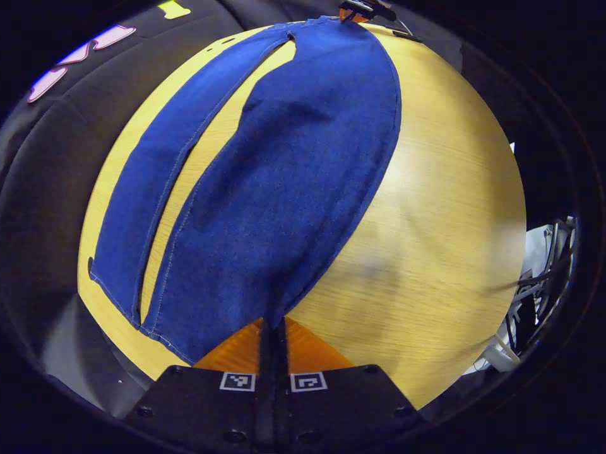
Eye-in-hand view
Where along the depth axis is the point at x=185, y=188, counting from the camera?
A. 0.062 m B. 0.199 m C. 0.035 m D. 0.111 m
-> B
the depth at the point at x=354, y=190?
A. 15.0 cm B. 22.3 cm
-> A
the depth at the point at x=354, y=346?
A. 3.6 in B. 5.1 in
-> B
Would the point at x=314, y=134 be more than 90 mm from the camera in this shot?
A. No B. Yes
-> B
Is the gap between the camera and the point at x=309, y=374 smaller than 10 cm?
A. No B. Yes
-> B
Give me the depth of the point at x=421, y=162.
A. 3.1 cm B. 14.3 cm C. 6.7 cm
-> B
